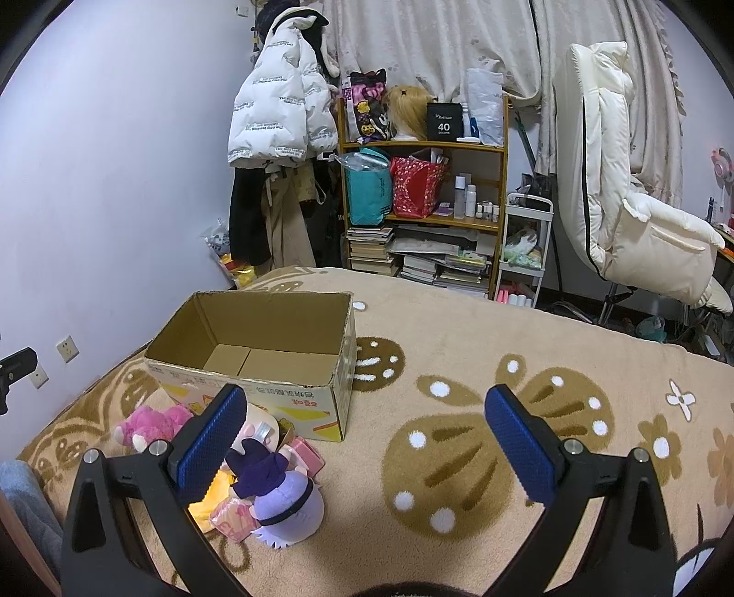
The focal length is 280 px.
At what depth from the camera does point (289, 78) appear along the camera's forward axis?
768mm

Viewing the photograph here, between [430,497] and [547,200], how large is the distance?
101.8cm

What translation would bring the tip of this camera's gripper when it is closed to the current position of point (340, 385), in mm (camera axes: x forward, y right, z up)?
(140, -26, -42)

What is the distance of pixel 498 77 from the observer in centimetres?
73.7

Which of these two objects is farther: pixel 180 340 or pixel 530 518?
pixel 180 340

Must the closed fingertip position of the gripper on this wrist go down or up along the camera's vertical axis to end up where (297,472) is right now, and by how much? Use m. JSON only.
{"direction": "down", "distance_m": 0.116}

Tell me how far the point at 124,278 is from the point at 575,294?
2.127 meters

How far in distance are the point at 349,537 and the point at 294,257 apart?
1.214m

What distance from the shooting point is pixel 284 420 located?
280 millimetres

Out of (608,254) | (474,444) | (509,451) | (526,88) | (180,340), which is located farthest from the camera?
(526,88)

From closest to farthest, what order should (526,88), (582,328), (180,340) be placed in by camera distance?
1. (180,340)
2. (582,328)
3. (526,88)

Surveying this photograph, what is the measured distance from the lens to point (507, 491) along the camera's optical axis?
8.67 inches

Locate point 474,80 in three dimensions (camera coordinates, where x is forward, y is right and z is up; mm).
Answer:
(759, 407, 843)

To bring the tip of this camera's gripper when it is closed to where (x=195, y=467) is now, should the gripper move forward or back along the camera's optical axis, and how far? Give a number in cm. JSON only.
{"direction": "back", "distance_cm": 6.9}

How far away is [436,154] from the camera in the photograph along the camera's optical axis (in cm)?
98.7

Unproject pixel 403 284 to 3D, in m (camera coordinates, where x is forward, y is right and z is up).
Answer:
(0.620, 0.082, 0.044)

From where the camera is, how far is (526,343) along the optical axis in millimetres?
419

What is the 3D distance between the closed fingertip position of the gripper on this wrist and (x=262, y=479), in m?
0.154

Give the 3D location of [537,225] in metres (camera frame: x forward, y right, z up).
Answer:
(1.044, 0.750, 0.348)

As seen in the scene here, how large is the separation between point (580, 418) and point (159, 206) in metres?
1.469

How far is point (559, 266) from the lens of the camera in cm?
115.6

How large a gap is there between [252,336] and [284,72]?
0.985 meters

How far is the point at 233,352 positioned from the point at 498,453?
0.401 m

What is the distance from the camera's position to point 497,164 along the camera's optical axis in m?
1.071

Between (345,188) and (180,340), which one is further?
(345,188)

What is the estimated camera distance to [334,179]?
50.63 inches

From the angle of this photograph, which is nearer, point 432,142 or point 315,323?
point 315,323
